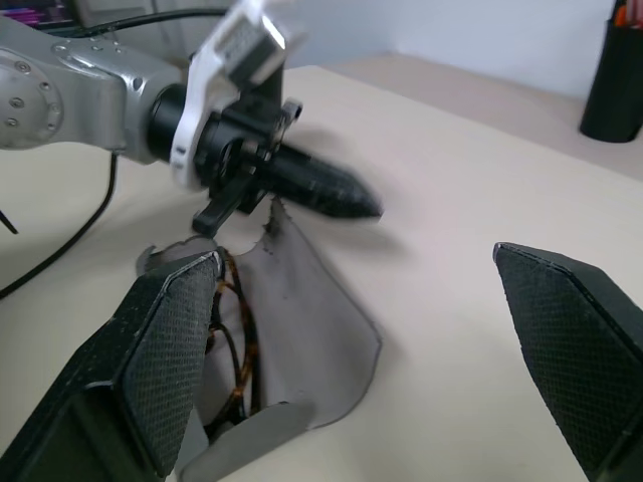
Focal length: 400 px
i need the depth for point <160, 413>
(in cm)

6.6 cm, roughly.

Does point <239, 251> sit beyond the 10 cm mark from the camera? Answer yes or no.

Yes

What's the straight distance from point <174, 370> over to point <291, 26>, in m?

I get 0.196 m.

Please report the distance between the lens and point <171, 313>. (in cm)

Around 7.1 cm.

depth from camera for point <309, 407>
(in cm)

19.8 cm or so.

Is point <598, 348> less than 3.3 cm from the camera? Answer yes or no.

No

